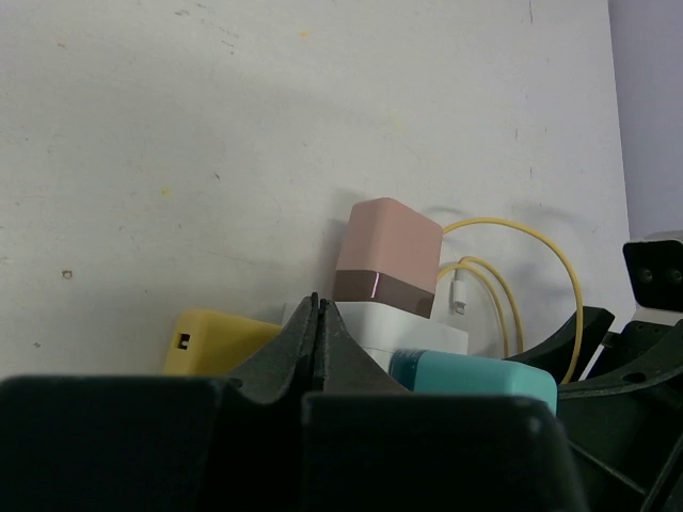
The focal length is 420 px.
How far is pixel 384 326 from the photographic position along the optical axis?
151mm

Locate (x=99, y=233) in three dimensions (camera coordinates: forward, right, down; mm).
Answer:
(140, -81, -9)

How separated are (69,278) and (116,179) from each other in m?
0.037

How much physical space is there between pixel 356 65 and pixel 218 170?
0.356 feet

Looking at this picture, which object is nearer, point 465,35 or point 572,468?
point 572,468

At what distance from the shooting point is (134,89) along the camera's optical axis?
151 mm

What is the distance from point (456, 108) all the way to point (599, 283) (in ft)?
0.961

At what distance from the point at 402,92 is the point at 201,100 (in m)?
0.133

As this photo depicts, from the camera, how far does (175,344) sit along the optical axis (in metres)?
0.138

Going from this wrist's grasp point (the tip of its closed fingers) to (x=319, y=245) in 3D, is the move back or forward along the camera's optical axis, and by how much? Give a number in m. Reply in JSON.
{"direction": "forward", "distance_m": 0.052}

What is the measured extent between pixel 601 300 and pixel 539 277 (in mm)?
155

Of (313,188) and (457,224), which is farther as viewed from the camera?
(457,224)

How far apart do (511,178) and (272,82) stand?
8.87 inches

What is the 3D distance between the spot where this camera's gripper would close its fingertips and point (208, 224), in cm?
5.8

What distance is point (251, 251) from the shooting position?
0.177 metres

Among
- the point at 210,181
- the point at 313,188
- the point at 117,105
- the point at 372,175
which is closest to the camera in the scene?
the point at 117,105

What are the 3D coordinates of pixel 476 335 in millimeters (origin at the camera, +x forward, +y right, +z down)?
(285, 93, 53)

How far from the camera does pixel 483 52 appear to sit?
12.78 inches

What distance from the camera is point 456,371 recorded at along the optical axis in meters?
0.129

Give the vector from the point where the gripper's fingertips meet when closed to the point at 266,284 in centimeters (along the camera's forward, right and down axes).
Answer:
(3.1, -2.6, -0.7)

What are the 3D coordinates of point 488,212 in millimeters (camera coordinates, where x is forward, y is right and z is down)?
(309, 110, -34)

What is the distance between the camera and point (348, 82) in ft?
0.732

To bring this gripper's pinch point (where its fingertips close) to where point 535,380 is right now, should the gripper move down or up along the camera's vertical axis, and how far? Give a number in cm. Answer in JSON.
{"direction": "down", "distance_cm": 1.8}

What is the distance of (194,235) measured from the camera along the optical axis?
162 mm

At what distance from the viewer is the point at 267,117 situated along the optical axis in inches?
7.40

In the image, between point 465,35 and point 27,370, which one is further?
point 465,35

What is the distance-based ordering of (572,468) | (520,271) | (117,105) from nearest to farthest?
(572,468), (117,105), (520,271)
